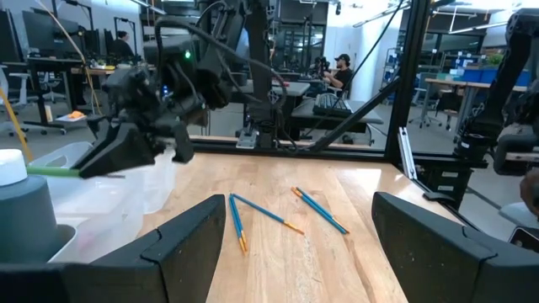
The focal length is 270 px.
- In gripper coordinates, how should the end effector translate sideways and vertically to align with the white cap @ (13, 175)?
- Move 21.5cm left and 3.4cm down.
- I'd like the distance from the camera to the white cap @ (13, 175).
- Close to 21.4cm.
